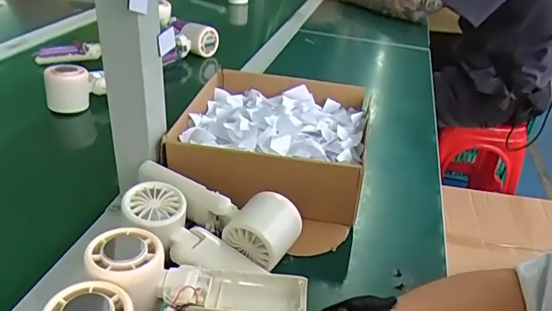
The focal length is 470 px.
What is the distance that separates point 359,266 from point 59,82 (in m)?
0.474

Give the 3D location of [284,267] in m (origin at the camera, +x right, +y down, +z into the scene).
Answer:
(0.008, 0.102, 0.428)

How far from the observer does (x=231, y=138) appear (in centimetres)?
49.5

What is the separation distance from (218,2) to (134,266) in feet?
3.560

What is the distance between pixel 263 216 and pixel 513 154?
49.53 inches

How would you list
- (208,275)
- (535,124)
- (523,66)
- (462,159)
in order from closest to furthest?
(208,275), (523,66), (535,124), (462,159)

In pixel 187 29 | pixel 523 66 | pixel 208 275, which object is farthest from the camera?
pixel 523 66

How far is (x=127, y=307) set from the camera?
305 millimetres

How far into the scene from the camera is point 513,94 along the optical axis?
1.310 meters

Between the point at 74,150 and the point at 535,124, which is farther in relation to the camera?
the point at 535,124

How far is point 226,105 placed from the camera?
1.908 ft

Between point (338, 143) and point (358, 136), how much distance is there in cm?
3.3

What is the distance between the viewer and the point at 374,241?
1.532ft

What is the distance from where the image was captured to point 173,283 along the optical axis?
1.144 ft

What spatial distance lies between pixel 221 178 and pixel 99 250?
157 millimetres

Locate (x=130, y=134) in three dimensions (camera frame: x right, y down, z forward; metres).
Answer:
(-0.142, -0.021, 0.462)

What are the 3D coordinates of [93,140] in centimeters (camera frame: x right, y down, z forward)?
(-27.4, -2.3, 70.7)

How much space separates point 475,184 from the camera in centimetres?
186.3

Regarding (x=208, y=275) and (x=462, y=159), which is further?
(x=462, y=159)

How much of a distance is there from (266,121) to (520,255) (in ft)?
2.905

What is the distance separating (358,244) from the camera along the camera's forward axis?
18.25 inches

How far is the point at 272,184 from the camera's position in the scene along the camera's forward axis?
0.461 metres

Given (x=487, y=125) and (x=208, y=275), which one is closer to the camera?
(x=208, y=275)
